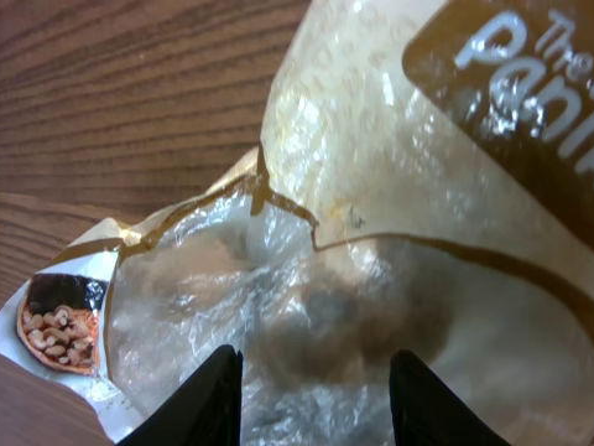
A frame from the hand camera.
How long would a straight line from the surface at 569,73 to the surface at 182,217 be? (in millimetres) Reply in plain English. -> From the surface at 569,73 to the surface at 182,217 it is 104 mm.
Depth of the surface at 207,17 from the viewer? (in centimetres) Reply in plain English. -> From where the picture was taken, the surface at 207,17 is about 14.6 cm away.
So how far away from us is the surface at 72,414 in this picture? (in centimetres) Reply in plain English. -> The distance from the camera to the surface at 72,414 is 21.3 cm.
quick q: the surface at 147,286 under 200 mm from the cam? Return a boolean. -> True
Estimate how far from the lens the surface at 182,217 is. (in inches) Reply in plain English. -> The surface at 182,217 is at a depth of 4.9 in.
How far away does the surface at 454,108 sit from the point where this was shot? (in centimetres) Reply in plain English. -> Measured from the camera, the surface at 454,108 is 8.1 cm away.
